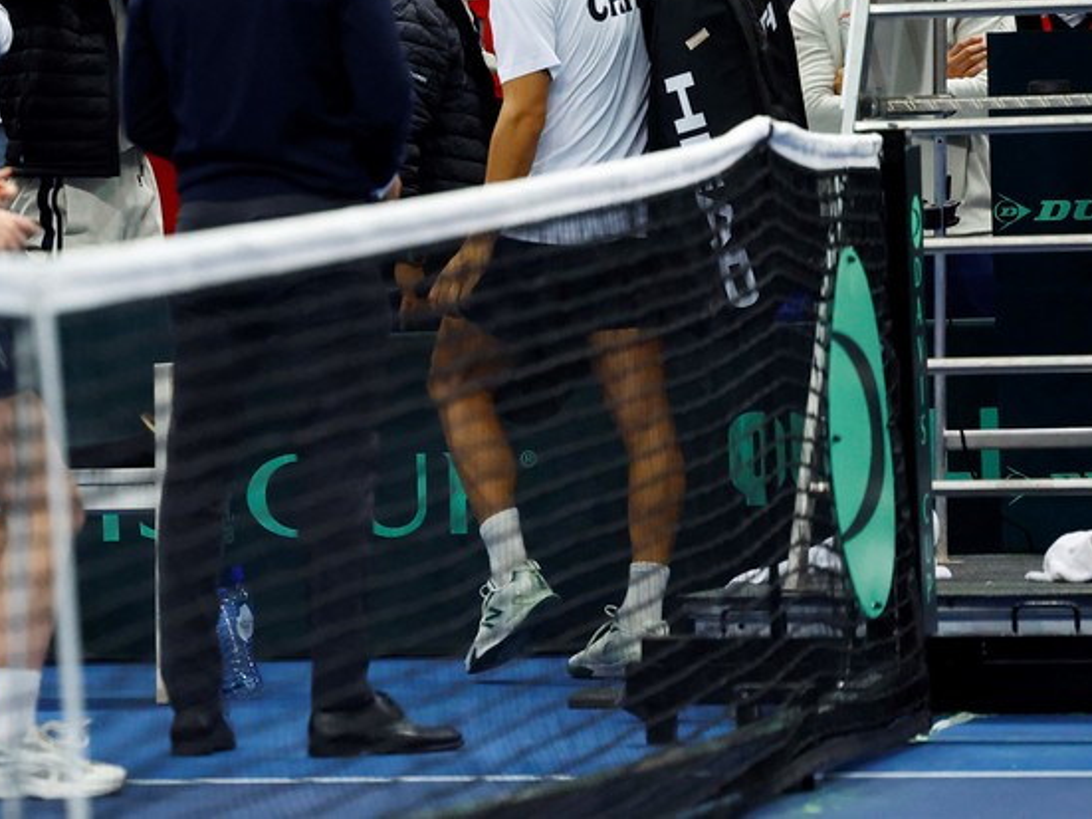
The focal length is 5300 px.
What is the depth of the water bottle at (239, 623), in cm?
1461.3
